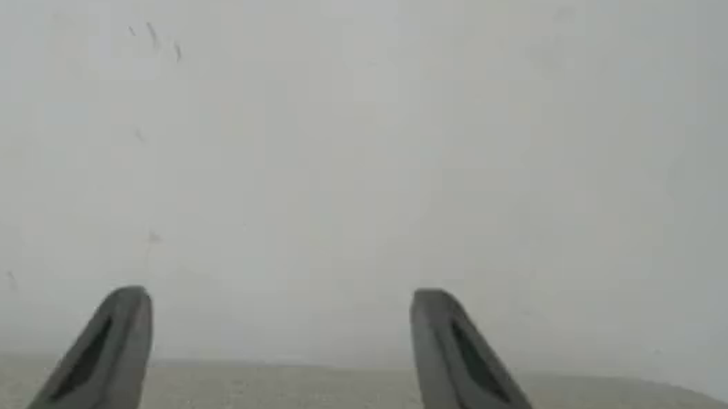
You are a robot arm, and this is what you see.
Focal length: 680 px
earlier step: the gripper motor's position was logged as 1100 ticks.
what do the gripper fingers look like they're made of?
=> probably grey plastic
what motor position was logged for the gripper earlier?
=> the gripper motor's position was logged as 1100 ticks.
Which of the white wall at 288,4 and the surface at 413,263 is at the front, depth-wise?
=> The white wall at 288,4
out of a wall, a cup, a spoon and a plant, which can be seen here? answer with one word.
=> wall
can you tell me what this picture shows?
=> two grey gripper fingers point toward a plain, pale wall with a few dark scuff marks, with a speckled beige-grey surface along the bottom.
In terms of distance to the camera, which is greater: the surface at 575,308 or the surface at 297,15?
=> The surface at 575,308
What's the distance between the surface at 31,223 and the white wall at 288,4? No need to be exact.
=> 28 cm
